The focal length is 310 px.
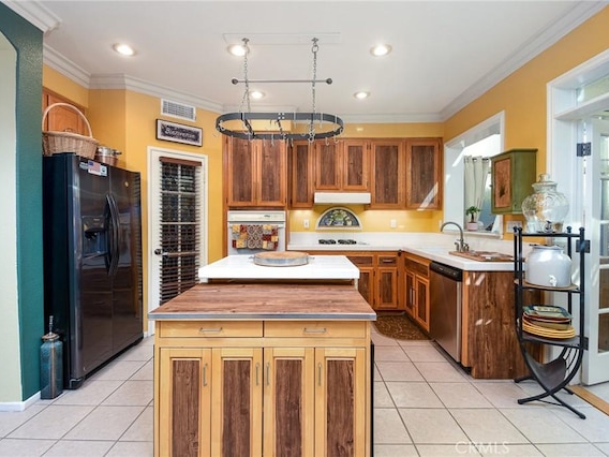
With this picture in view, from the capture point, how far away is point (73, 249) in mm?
2231

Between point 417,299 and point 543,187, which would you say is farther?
point 417,299

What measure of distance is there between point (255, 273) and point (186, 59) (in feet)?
7.09

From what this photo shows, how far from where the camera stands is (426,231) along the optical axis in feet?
14.7

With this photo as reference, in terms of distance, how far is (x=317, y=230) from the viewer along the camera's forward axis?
4.47m

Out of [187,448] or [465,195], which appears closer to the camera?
[187,448]

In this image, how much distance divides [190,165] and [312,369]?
2934 mm

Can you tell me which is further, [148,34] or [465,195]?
[465,195]

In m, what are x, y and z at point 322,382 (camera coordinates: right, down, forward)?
(0.08, 0.70, 1.40)

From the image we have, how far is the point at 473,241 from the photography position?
3529 millimetres

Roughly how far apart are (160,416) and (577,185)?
3.12 metres

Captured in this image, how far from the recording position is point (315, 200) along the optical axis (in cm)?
412

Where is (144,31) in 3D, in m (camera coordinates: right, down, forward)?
(-1.26, -1.54, 2.38)

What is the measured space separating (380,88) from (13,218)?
345 cm

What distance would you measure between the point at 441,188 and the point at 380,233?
40.1 inches

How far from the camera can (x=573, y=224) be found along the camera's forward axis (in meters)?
2.36

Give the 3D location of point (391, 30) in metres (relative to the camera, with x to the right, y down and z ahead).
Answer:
(0.67, -1.52, 2.38)

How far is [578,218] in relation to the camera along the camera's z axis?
7.68 feet

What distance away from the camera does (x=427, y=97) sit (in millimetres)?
3677

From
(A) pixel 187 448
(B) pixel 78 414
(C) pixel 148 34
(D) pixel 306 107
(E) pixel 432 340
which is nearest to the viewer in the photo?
(A) pixel 187 448

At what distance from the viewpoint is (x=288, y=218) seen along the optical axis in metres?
4.31

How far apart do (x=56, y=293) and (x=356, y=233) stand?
347 centimetres

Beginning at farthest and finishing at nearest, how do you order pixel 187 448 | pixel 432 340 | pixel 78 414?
pixel 432 340 → pixel 78 414 → pixel 187 448
